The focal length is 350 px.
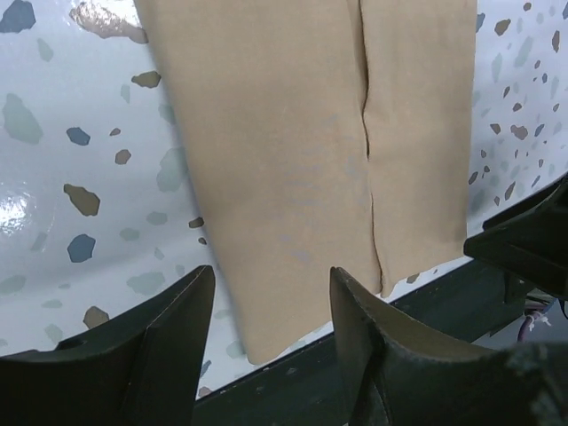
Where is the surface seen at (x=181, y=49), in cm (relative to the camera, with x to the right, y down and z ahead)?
(-5.3, -8.2, 16.8)

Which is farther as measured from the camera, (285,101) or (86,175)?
(285,101)

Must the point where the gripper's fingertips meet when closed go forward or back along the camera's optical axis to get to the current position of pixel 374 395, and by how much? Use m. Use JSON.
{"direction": "back", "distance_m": 0.072}

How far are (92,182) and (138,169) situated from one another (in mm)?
22

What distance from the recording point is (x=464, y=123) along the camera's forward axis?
285mm

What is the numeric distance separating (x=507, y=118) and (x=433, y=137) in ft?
0.312

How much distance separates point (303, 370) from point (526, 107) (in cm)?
31.2

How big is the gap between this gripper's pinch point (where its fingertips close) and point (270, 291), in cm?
9.9

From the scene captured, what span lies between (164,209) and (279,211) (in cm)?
7.1

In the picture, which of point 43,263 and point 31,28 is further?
point 43,263

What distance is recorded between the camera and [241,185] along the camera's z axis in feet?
0.680

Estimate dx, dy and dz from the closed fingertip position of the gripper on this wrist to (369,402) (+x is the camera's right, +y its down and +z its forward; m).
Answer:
(0.027, 0.019, -0.068)

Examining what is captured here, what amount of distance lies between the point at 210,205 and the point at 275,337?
0.387 feet

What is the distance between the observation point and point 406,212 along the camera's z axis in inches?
11.23

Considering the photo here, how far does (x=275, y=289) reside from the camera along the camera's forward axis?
24.4 cm

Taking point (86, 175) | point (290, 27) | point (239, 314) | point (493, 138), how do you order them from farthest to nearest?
point (493, 138)
point (239, 314)
point (290, 27)
point (86, 175)

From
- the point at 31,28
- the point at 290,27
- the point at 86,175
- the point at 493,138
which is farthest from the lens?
the point at 493,138

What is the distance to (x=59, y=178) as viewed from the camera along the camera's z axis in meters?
0.161

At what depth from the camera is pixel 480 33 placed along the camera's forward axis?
0.857ft

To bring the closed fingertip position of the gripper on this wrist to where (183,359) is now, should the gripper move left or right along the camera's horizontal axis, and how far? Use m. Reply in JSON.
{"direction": "left", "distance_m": 0.024}

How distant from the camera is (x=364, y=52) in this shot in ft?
0.717

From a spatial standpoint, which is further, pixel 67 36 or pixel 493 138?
pixel 493 138

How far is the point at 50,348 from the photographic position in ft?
0.602

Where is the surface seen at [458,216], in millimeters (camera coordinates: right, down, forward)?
(158, 1, 322)

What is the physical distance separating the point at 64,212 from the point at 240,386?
17.1 cm

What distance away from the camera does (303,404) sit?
0.952ft

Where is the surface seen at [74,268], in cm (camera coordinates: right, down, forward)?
(-11.1, 2.7, 17.7)
